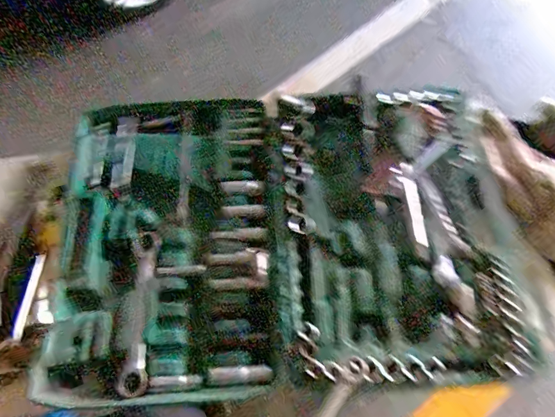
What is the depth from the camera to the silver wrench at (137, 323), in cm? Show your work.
Opposite edges: (147, 233), (131, 397)
True size across the line of sight ≈ 22.4 cm
Apparent size = √((147 - 131)² + (397 - 233)²) = 165 px
Focal length ≈ 380 px
Depth = focal length × true size / apparent size = 380 × 22.4 / 165 = 51.6 cm
